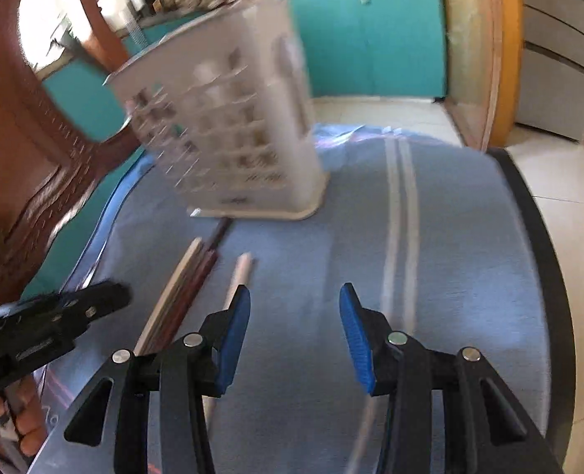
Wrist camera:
(1) Is distance camera to the spot at x=274, y=262 smaller than 40 centimeters?
Solution: Yes
(2) What's the 3D distance the spot at x=364, y=63 to the spot at x=425, y=126? Tell me briefly.
Solution: It's about 47.0 centimeters.
(3) Which one is more in the foreground, the spot at x=396, y=43 or the spot at x=251, y=80? Tell me briefly.
Solution: The spot at x=251, y=80 is nearer the lens.
(4) In terms of distance from the camera, by what margin does the spot at x=357, y=73 exceed the spot at x=198, y=297? Tell me briefly.
Solution: Estimated 97.9 centimeters.
(5) In three-dimensional space, how far apart are the spot at x=251, y=80 and the spot at x=274, y=262? Tell me briefly.
Solution: Roughly 11.5 centimeters in a straight line.
(6) Depth to the spot at x=425, y=126, please. Tell me briefly.
Solution: The camera is 101.7 centimeters from the spot at x=425, y=126.
